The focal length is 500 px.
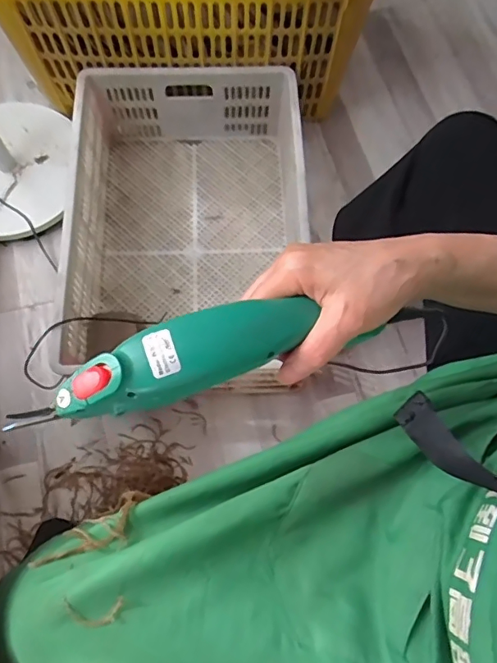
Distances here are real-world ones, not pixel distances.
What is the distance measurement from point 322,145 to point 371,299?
38.34 inches

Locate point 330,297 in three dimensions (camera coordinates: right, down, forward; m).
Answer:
(0.050, -0.021, 0.303)

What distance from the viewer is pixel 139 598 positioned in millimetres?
374

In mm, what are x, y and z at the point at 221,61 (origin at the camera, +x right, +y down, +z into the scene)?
(-53, -533, 994)

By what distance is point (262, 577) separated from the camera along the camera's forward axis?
0.39 meters

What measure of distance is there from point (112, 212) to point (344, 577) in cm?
92.0

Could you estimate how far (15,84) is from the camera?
1.24 metres

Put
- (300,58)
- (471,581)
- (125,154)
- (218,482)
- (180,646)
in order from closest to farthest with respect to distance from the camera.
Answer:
(471,581)
(180,646)
(218,482)
(300,58)
(125,154)

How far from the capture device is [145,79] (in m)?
1.01

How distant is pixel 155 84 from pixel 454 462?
3.209 ft

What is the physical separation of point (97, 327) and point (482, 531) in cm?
74.2

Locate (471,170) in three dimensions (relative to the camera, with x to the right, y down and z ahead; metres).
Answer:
(0.260, -0.188, 0.586)

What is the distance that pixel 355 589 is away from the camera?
39.1 cm

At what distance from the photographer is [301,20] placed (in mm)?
923

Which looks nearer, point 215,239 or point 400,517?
point 400,517

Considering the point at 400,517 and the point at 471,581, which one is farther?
the point at 400,517

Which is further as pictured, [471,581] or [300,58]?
[300,58]

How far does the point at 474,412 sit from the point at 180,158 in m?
0.94

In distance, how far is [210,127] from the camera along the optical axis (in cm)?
114.1

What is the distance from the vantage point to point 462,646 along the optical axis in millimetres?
301

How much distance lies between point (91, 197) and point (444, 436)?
87.0 cm

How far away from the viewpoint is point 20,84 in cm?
123.2

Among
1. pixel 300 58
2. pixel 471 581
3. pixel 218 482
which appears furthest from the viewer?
pixel 300 58
